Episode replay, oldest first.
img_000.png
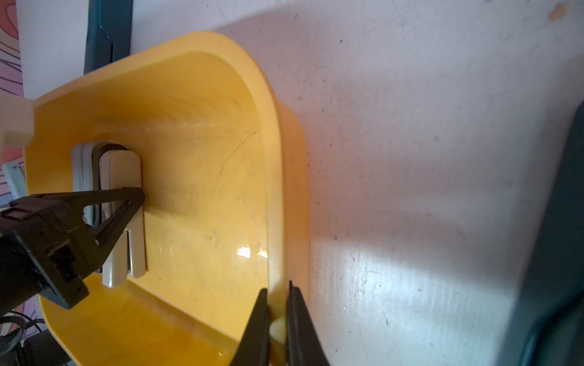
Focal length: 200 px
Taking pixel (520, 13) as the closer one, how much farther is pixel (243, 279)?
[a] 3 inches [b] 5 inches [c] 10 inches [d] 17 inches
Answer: a
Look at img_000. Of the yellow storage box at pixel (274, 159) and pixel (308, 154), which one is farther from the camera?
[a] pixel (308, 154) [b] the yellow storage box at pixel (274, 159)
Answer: a
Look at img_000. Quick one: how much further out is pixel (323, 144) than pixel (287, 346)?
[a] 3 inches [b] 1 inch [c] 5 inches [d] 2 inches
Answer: a
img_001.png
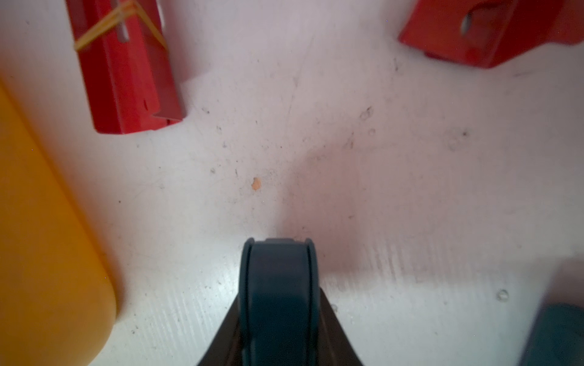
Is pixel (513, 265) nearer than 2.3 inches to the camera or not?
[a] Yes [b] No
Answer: b
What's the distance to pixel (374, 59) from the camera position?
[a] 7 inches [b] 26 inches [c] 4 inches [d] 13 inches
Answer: c
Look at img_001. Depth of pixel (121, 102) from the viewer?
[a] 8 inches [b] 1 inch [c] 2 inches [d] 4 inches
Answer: d
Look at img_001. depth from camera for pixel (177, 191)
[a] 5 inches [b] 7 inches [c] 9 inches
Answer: a
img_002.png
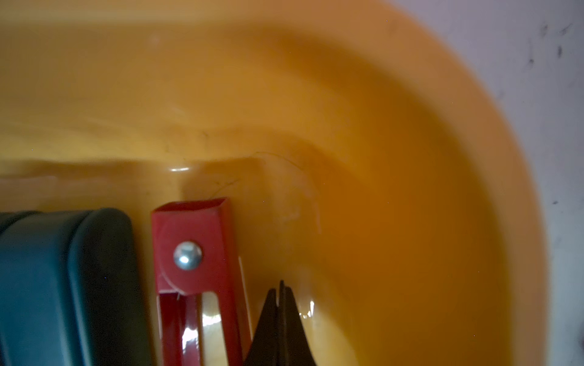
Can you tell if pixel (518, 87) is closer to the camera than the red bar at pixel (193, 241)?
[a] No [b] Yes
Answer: a
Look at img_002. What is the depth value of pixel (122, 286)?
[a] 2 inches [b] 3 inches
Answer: b
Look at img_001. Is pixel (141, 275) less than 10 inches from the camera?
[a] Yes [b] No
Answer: a
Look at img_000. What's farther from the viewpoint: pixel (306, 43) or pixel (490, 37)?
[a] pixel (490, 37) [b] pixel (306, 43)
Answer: b
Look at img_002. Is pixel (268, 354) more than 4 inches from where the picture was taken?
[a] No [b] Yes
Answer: a
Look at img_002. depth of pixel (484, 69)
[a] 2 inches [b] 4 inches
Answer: b
